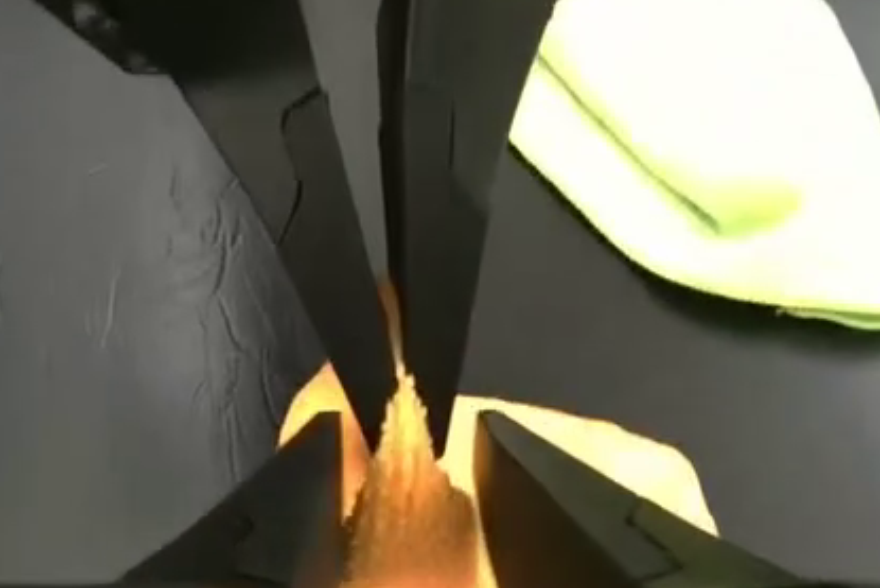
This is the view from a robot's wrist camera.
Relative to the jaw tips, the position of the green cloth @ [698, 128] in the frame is higher.
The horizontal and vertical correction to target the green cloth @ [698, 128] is 4.5 inches to the right and 1.5 inches up.
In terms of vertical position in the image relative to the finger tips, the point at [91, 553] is further down.
